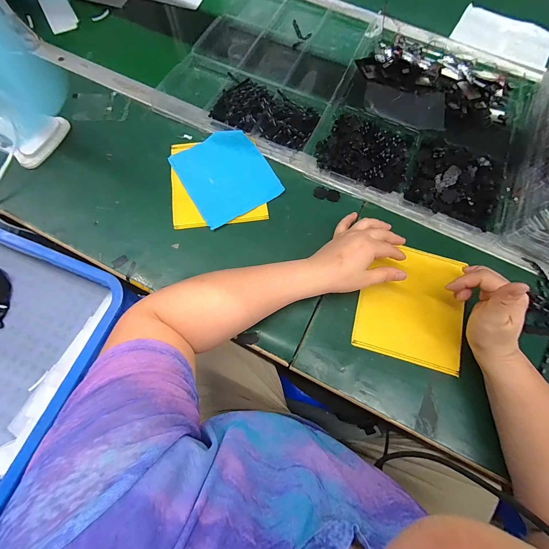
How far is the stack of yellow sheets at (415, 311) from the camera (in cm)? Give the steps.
Endpoints: (359, 292), (463, 320)
Real size ≈ 15.8 cm
Apparent size = √((463 - 359)² + (320 - 292)²) = 108 px
Focal length ≈ 270 px
Distance from the camera = focal length × real size / apparent size = 270 × 15.8 / 108 = 39.5 cm
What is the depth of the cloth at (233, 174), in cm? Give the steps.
Endpoints: (212, 133), (263, 220)
Real size ≈ 17.2 cm
Apparent size = √((263 - 212)² + (220 - 133)²) = 101 px
Distance from the camera = focal length × real size / apparent size = 270 × 17.2 / 101 = 46.0 cm
